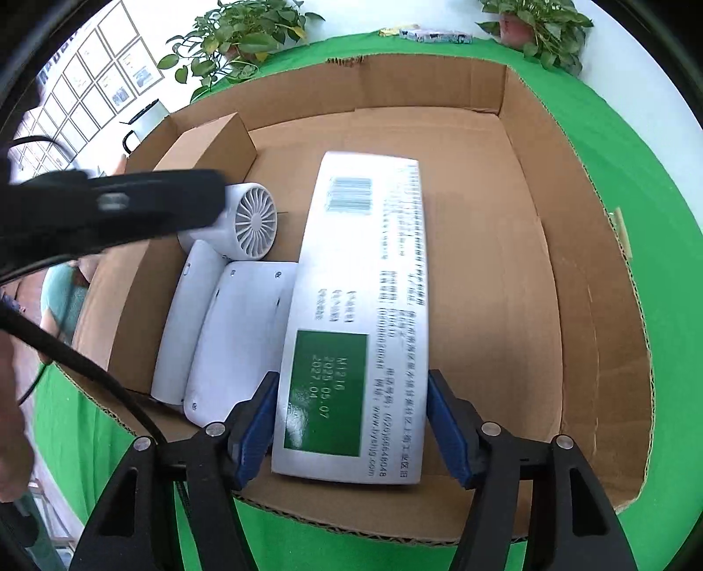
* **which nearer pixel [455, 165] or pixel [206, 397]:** Pixel [206, 397]
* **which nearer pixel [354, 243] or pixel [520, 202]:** Pixel [354, 243]
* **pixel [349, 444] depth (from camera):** 97 mm
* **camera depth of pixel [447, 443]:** 82 mm
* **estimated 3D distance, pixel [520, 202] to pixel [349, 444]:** 195 mm
